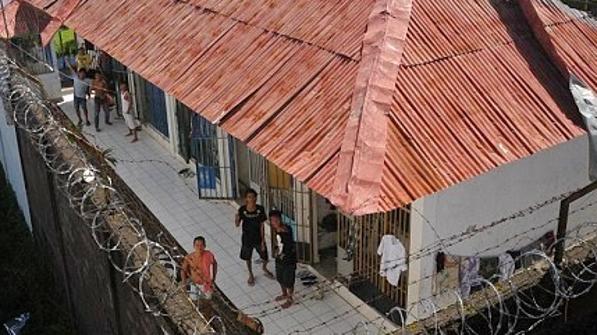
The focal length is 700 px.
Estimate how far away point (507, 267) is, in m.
8.406
